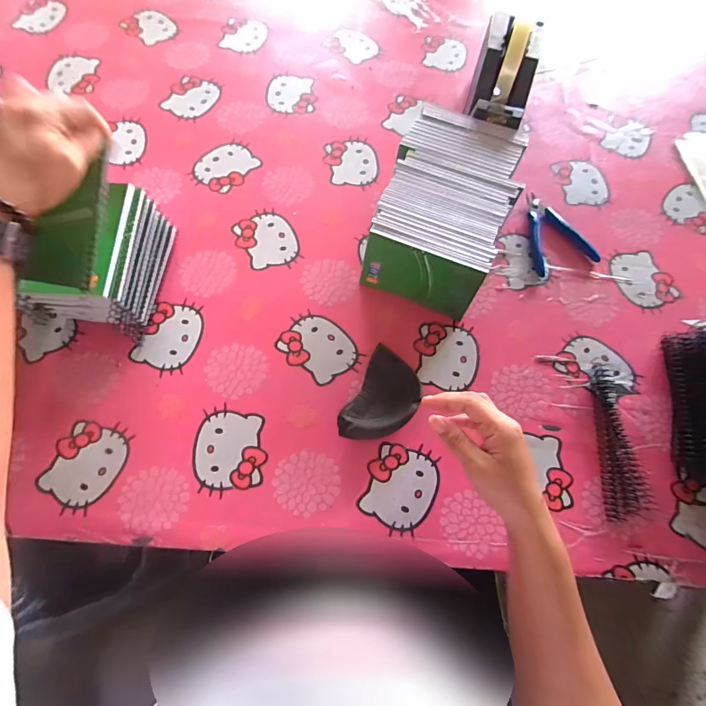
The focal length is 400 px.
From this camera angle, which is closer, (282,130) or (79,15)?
(282,130)

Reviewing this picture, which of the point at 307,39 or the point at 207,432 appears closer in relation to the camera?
the point at 207,432

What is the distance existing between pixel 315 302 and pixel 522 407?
265 mm

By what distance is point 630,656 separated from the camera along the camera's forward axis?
1.075 meters

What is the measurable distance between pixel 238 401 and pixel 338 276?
0.190m

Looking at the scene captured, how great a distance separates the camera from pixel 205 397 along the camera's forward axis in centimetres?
43.5

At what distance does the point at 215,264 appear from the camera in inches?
19.20

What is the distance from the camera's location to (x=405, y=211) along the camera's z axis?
43.6 cm

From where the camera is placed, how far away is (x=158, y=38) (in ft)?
2.034

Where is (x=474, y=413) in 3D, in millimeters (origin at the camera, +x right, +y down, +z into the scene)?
(105, 52, 346)

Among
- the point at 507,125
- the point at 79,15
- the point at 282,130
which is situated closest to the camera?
the point at 507,125

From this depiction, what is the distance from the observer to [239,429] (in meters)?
0.424

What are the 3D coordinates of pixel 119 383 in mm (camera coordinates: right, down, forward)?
(-253, 33, 434)

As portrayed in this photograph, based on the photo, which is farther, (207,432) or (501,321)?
(501,321)

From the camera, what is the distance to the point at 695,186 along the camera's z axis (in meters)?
0.552

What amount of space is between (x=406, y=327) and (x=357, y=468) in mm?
168

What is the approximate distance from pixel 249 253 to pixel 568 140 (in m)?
0.484

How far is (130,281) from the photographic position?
1.339 ft

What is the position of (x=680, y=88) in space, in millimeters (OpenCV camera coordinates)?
(508, -411, 622)

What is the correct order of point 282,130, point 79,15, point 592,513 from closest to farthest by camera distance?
point 592,513 < point 282,130 < point 79,15

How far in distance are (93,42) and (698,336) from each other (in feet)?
2.999

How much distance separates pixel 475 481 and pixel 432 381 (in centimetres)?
13.8

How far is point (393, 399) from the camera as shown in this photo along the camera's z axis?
0.416m
